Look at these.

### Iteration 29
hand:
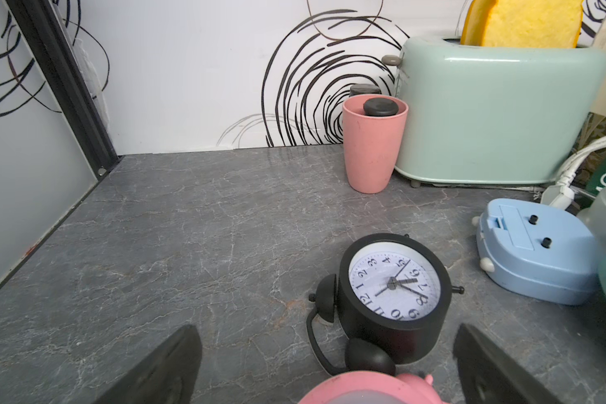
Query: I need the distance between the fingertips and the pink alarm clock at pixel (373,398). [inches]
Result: about 3.9 in
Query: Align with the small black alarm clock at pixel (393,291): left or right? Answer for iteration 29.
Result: right

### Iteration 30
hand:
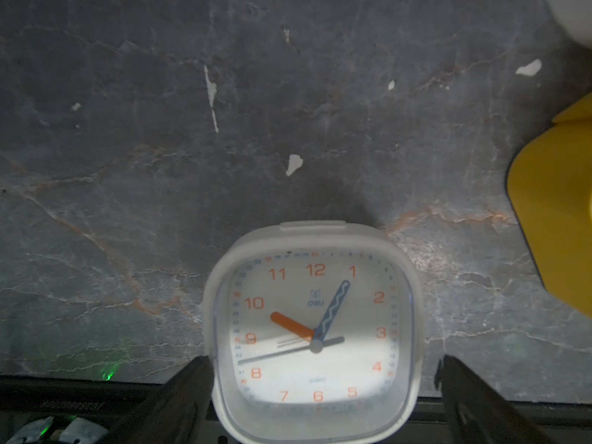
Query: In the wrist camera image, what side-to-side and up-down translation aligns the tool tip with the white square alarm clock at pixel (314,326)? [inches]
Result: left 0.2 in; up 0.0 in

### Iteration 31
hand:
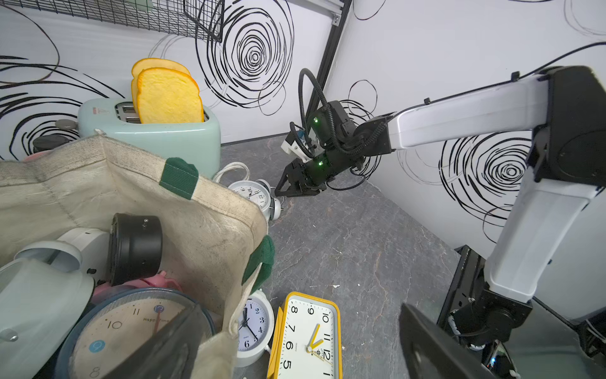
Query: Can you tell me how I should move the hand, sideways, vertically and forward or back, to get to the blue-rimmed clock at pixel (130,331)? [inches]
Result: left 6.5 in; down 4.6 in; forward 2.5 in
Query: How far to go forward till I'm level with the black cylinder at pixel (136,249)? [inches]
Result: about 5.6 in

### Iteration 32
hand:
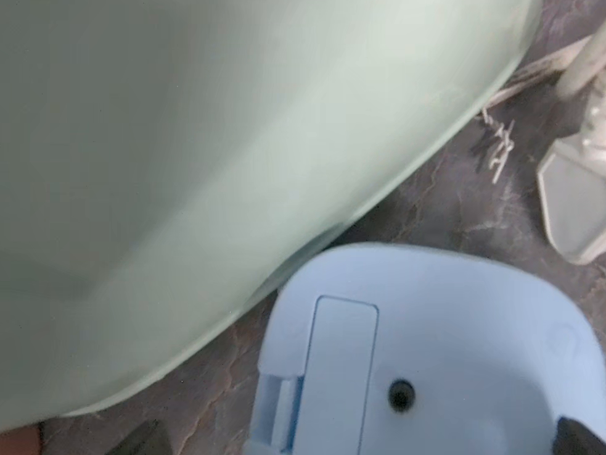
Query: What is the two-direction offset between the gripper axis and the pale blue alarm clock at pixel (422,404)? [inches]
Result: right 0.6 in; up 0.0 in
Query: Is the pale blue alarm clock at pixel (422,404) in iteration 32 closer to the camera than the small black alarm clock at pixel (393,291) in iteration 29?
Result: yep
